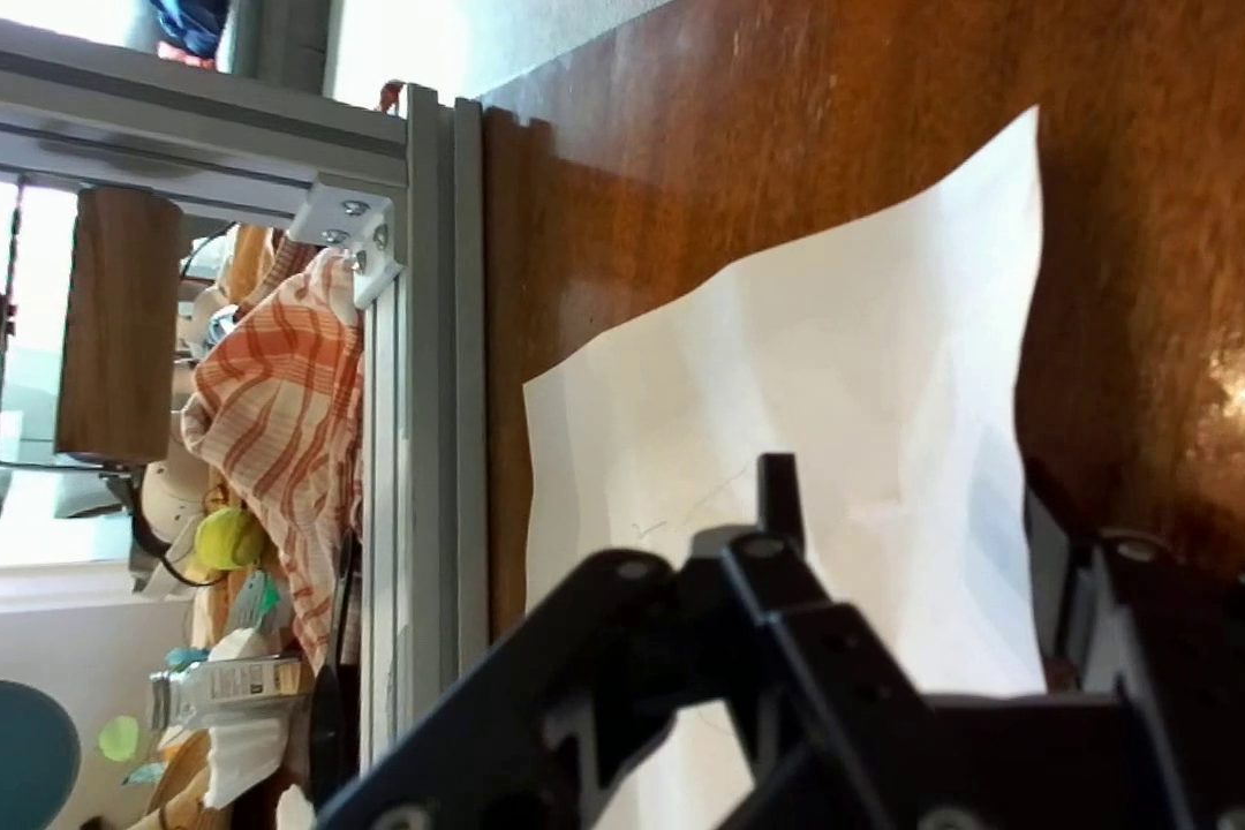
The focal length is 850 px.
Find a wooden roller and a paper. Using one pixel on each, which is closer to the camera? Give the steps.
Wooden roller: pixel (125, 255), depth ≈ 36.2 cm
Paper: pixel (831, 359), depth ≈ 22.8 cm
Comparison: 22.8 < 36.2
Answer: paper
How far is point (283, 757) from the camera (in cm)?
78.3
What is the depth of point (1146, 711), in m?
0.086
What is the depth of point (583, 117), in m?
0.367
